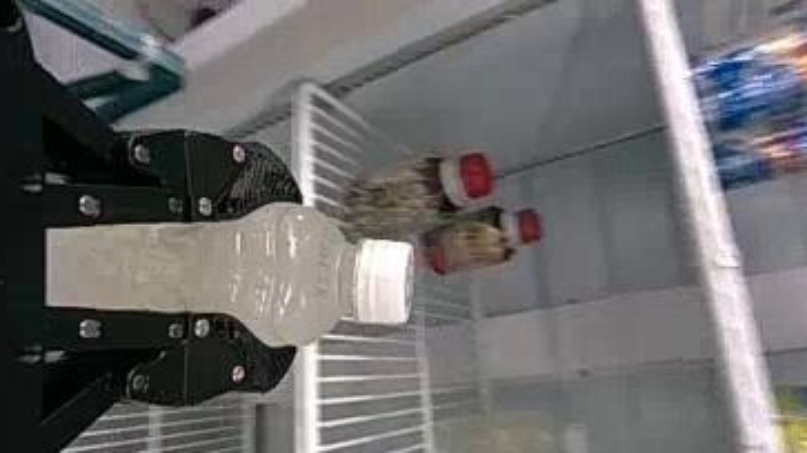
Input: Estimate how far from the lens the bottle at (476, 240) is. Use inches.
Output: Looks like 20.1 inches.
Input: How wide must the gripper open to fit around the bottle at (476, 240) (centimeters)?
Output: 5.5 centimeters wide.
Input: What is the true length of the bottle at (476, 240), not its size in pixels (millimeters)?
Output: Roughly 131 millimeters.
